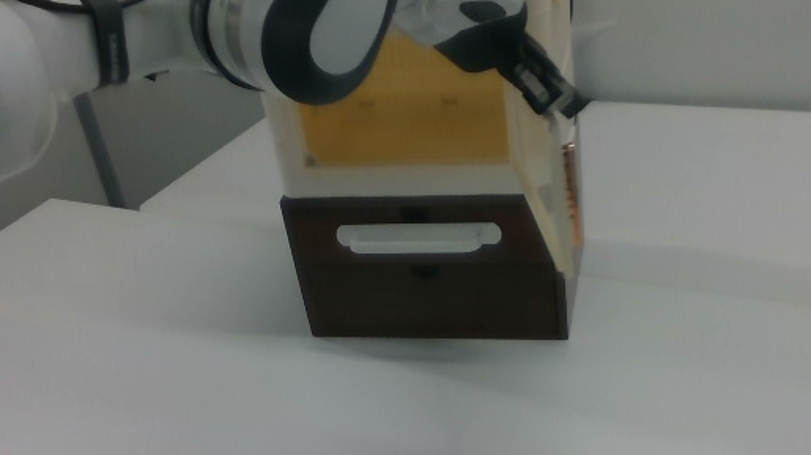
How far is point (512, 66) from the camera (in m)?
0.754
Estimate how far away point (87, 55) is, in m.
0.640
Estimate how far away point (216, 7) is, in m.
0.654
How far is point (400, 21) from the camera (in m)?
0.698
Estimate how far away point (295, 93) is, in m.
0.640
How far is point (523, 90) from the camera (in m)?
0.803
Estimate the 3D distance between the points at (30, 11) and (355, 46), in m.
0.200
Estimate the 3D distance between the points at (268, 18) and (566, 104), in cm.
31.6
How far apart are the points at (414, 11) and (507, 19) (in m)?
0.083
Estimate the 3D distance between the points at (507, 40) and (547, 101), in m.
0.059
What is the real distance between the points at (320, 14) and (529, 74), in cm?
21.4
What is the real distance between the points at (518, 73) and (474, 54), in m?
0.044
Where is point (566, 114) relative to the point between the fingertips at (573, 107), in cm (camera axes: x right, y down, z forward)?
-0.8, 0.7, -0.6
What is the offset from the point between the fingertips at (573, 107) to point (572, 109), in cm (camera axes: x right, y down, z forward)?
-0.4, 0.5, -1.5
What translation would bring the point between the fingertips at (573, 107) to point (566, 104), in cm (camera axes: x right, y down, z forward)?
-1.1, 0.2, -2.5
